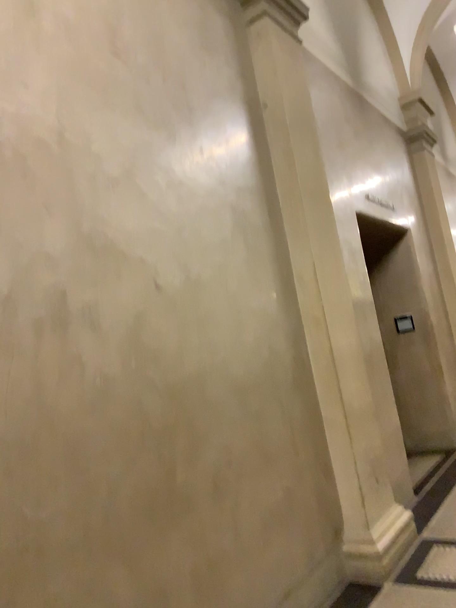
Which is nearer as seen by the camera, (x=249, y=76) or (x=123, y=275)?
(x=123, y=275)

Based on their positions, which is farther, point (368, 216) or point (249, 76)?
point (368, 216)

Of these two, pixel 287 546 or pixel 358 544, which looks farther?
pixel 358 544

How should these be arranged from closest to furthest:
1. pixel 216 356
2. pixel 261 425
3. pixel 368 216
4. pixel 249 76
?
1. pixel 216 356
2. pixel 261 425
3. pixel 249 76
4. pixel 368 216

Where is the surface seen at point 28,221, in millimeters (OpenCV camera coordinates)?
(-747, -288, 1900)

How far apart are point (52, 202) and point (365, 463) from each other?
2678 mm

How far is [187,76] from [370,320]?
250 cm

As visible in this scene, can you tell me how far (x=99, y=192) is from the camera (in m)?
2.24

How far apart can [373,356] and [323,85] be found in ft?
8.77

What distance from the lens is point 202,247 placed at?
2.78m

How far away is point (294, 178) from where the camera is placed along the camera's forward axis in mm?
3625

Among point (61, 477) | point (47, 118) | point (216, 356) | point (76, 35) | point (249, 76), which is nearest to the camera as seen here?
point (61, 477)

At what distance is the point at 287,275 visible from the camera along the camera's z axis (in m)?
3.50

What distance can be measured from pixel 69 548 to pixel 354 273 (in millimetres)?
3128

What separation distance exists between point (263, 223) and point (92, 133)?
1417 millimetres

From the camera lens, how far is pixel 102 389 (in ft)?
6.66

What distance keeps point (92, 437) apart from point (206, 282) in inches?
43.2

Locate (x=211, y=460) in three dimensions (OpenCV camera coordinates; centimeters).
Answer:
(-8, 80, 248)

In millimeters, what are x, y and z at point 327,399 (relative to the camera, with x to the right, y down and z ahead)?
(678, 684, 3395)

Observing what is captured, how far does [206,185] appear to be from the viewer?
2.94 metres

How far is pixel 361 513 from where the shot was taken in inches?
133

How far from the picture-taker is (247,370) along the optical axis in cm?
290

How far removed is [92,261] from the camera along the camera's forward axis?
6.97ft
